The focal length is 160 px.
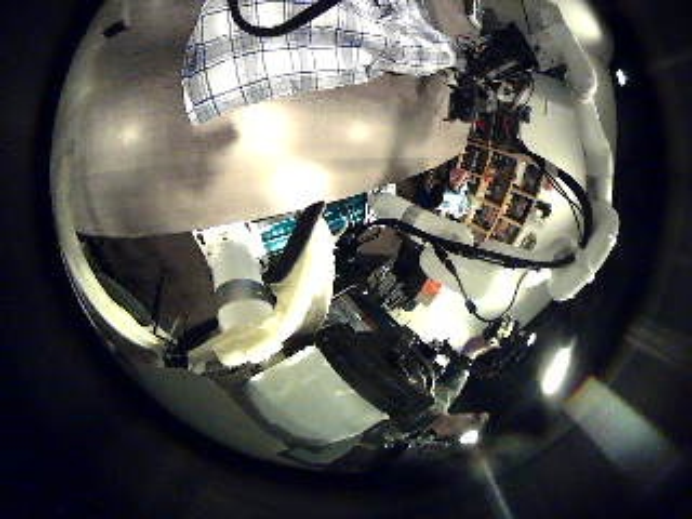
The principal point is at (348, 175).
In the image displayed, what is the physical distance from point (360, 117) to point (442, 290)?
336.4 centimetres

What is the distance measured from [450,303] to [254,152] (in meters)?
3.615

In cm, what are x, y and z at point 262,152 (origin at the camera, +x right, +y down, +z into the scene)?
(-11.7, -3.1, 20.7)

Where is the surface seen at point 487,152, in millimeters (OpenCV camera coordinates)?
(1950, -318, 1839)

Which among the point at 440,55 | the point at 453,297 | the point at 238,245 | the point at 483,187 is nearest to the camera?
the point at 440,55

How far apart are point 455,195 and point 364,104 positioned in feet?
5.071

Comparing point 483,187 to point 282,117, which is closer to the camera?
point 282,117

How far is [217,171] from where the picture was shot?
0.176 meters

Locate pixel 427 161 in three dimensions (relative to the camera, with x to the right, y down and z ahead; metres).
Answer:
(0.259, -0.046, 0.508)

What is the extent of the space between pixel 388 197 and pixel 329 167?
284mm

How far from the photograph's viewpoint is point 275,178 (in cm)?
23.1

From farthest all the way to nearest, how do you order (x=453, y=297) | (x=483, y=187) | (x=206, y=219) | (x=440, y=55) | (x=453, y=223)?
(x=453, y=297), (x=483, y=187), (x=453, y=223), (x=440, y=55), (x=206, y=219)

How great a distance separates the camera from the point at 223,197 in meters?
0.190

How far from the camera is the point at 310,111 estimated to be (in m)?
0.228

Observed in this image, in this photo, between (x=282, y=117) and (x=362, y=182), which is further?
(x=362, y=182)

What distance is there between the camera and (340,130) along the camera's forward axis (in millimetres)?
272

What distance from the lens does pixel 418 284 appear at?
8.039 ft

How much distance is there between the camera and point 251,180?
20.9cm

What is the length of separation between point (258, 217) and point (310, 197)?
9.3cm

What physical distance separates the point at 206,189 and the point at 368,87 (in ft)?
0.995

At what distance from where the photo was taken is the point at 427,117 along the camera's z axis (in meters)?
0.425

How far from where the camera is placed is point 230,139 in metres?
0.174

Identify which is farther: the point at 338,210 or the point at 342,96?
the point at 338,210
